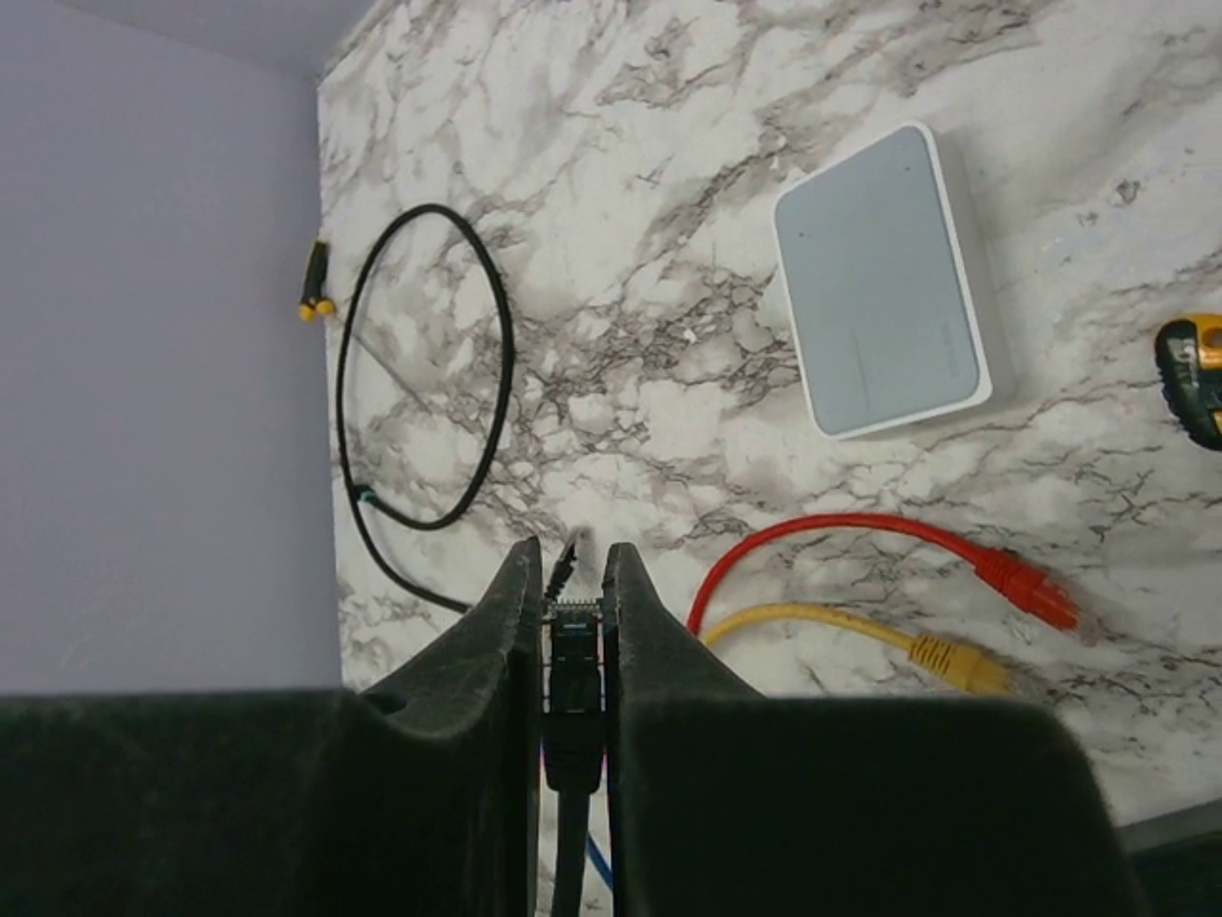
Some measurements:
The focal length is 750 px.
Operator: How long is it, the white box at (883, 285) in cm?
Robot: 10.1 centimetres.
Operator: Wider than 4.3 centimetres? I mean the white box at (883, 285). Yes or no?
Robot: Yes.
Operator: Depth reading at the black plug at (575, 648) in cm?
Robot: 12.3 centimetres.
